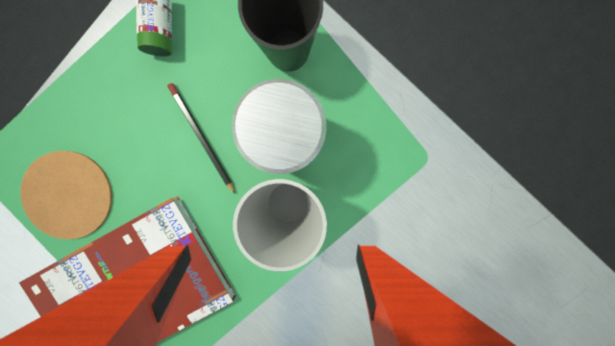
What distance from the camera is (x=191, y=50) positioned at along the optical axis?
1.011 ft

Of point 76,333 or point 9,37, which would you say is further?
point 9,37

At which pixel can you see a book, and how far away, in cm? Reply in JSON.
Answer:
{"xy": [128, 251], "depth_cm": 30.8}

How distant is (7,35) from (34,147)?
103.9 cm

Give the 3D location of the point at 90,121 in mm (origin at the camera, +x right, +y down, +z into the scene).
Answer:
(-253, -60, 313)

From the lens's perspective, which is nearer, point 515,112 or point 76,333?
point 76,333

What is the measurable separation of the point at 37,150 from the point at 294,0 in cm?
33.9

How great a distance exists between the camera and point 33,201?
0.315 metres

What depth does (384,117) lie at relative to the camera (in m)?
0.314

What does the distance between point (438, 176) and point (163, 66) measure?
347 mm

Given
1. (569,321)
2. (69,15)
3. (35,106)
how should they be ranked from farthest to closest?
1. (69,15)
2. (569,321)
3. (35,106)

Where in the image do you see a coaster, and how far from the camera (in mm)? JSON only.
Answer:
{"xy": [66, 194], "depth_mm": 314}

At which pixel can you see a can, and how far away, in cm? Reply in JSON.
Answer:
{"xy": [279, 126], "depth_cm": 20.5}

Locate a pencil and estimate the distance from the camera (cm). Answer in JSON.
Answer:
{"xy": [200, 135], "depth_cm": 30.7}

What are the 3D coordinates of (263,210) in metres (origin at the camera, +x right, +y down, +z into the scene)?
(-0.048, 0.040, 0.292)

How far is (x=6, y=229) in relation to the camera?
1.054ft

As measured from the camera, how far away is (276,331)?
1.088 ft

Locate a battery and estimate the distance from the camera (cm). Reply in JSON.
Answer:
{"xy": [154, 27], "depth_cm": 27.6}

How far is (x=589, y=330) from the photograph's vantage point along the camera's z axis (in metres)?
0.334

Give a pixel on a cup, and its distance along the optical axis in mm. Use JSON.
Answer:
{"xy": [280, 225], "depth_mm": 302}

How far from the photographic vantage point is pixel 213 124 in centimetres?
31.4

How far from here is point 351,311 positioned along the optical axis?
331mm

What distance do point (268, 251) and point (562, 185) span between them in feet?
3.958
